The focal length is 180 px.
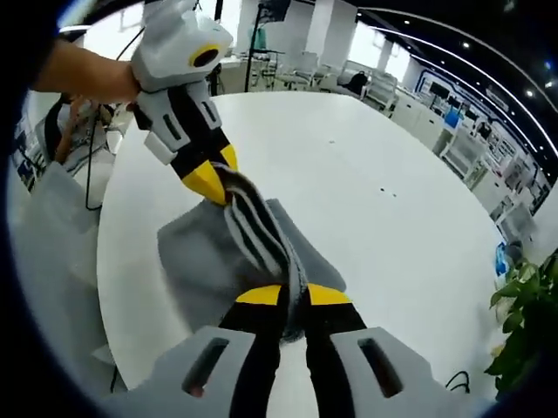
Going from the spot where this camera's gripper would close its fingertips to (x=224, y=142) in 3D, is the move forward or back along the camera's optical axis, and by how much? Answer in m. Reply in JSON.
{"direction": "forward", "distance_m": 0.051}

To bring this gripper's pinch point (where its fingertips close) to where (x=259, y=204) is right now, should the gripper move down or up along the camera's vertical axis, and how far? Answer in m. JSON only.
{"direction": "up", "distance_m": 0.054}

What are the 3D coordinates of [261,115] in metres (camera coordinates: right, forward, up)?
(-0.085, 0.544, 0.282)

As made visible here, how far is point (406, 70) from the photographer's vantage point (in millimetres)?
4364

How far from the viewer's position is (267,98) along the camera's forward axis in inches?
26.51

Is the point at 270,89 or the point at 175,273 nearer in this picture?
the point at 175,273

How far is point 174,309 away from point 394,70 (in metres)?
7.528

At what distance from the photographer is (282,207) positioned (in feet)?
0.931

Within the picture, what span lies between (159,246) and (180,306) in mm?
92

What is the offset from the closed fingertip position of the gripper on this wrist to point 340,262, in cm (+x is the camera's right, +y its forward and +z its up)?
(6.6, 12.8, -3.3)

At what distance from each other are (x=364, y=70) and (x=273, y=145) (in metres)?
2.846

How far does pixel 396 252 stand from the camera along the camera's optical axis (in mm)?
279

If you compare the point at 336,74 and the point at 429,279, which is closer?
the point at 429,279

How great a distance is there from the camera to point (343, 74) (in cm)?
233.9

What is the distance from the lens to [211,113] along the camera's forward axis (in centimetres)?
16.6

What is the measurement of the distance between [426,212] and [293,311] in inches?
17.39

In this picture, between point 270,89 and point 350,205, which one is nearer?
point 350,205

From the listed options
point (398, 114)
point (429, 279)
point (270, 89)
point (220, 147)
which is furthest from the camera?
point (270, 89)

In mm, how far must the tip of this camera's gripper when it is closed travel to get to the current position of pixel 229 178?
109

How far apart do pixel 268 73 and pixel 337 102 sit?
2680 mm

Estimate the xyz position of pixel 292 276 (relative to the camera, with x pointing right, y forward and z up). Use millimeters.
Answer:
(3, 106, -45)

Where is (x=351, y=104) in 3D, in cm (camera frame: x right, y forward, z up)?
(33.3, 83.0, 51.5)

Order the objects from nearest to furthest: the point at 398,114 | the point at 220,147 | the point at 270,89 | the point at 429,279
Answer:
the point at 220,147, the point at 429,279, the point at 398,114, the point at 270,89

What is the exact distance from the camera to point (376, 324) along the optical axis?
19.5 centimetres

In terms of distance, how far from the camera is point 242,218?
157 mm

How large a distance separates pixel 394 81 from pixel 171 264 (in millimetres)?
3043

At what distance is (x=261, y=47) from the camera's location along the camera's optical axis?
4.358 ft
